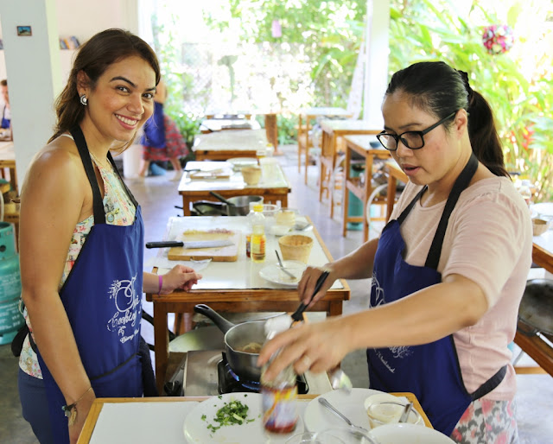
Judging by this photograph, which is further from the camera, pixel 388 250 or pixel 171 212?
pixel 171 212

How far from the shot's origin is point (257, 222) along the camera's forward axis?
2975 mm

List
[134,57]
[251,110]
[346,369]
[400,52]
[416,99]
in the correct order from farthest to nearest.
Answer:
[251,110], [400,52], [346,369], [134,57], [416,99]

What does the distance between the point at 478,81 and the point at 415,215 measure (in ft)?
17.9

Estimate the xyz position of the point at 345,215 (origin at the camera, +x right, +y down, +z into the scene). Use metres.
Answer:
(0.77, -0.07, 6.14)

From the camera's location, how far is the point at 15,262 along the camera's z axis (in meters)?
3.68

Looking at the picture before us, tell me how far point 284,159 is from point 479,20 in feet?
14.7

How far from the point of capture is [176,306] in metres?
2.27

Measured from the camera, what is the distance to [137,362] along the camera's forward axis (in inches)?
71.6

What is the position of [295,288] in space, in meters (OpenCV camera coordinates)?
(0.08, 0.28, 2.29)

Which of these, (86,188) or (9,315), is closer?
(86,188)

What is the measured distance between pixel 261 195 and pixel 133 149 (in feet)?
16.3

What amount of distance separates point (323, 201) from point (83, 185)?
619cm

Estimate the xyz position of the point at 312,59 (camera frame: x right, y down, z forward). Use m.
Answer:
(0.76, -3.46, 11.69)

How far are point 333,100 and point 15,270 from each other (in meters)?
9.34

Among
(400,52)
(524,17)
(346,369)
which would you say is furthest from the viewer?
(400,52)

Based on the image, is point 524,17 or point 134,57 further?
point 524,17

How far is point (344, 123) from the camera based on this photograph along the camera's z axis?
677cm

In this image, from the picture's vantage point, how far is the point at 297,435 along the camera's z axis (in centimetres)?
111

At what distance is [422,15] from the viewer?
7.76m

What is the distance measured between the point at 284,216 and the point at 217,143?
2730 millimetres

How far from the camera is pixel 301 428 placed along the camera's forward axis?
1.34 metres

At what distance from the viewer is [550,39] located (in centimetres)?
558
